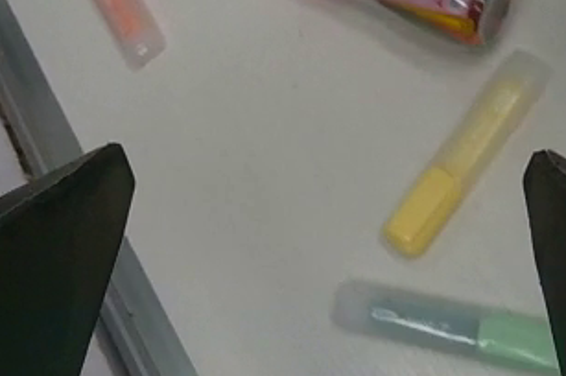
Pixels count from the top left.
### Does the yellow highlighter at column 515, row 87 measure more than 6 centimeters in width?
no

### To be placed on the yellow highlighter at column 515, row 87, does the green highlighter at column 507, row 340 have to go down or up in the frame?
up

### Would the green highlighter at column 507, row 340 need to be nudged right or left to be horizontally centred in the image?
left

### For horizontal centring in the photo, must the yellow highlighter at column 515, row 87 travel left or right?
left

